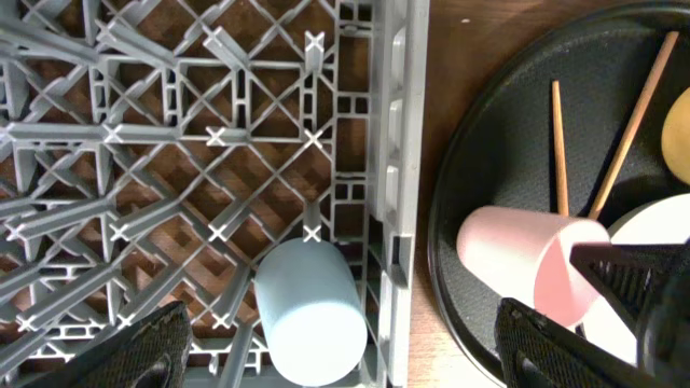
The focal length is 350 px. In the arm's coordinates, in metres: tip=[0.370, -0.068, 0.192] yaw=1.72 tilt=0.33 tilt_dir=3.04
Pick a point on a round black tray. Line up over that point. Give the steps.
Round black tray: pixel (595, 54)
Spot straight below the gripper: (324, 206)
Offset right in the image ≈ 0.226 m
Offset up in the image ≈ 0.127 m
Image right, in the arm's axes = (cos(yaw), sin(yaw)) = (cos(1.72), sin(1.72)) = (-0.149, 0.989)
Image up, in the arm's axes = (-sin(yaw), cos(yaw)) = (-0.989, -0.149)
Move = offset right × image right + offset up × image up = 0.226 × (-0.149, 0.989) + 0.127 × (-0.989, -0.149) = (-0.159, 0.205) m
Target = tip + move = (0.370, -0.068) + (-0.159, 0.205) = (0.211, 0.137) m
Length of the move = √((-0.159)² + 0.205²) = 0.259 m
Lined up to begin with (within 0.02 m)? 0.259 ≥ 0.02, so no
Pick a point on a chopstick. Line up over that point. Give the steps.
Chopstick: pixel (672, 37)
Spot straight below the gripper: (324, 206)
Offset right in the image ≈ 0.286 m
Offset up in the image ≈ 0.141 m
Image right, in the arm's axes = (cos(yaw), sin(yaw)) = (cos(1.72), sin(1.72)) = (-0.149, 0.989)
Image up, in the arm's axes = (-sin(yaw), cos(yaw)) = (-0.989, -0.149)
Move = offset right × image right + offset up × image up = 0.286 × (-0.149, 0.989) + 0.141 × (-0.989, -0.149) = (-0.182, 0.262) m
Target = tip + move = (0.370, -0.068) + (-0.182, 0.262) = (0.188, 0.194) m
Length of the move = √((-0.182)² + 0.262²) = 0.319 m
Lined up to begin with (within 0.02 m)? 0.319 ≥ 0.02, so no
